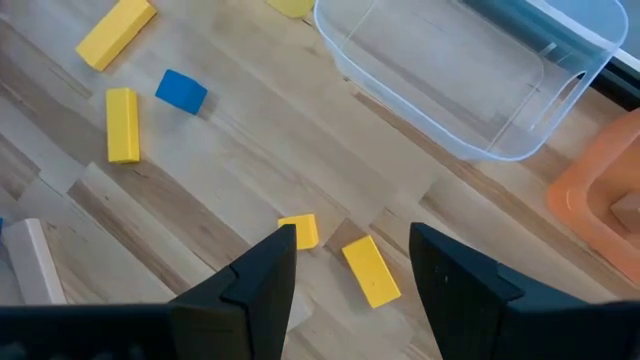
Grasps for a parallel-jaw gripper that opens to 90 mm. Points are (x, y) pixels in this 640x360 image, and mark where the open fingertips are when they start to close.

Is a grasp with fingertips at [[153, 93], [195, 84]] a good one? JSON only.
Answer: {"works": false, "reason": "finger_hits_object"}

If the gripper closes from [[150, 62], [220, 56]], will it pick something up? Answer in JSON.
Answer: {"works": false, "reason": "misses"}

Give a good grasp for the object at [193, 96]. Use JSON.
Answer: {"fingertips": [[151, 100], [221, 92]]}

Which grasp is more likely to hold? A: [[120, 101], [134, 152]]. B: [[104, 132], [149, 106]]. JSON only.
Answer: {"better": "B", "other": "too_narrow"}

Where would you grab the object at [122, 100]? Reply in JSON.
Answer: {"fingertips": [[103, 136], [151, 115]]}

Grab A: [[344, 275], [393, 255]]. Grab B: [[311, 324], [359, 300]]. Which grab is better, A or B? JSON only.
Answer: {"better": "A", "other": "misses"}

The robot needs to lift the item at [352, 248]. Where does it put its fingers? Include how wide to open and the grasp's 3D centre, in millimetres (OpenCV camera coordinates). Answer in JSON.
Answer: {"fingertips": [[346, 281], [395, 257]], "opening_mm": 51, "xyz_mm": [42, 83, 305]}

